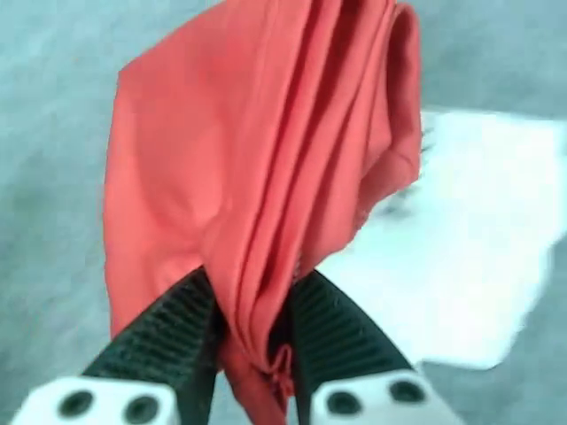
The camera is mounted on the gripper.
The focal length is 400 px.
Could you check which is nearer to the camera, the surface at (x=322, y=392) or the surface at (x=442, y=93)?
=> That's the surface at (x=322, y=392).
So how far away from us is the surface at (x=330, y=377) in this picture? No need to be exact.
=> It's roughly 83 mm from the lens.
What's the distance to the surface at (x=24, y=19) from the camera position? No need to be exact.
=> Estimated at 235 mm.
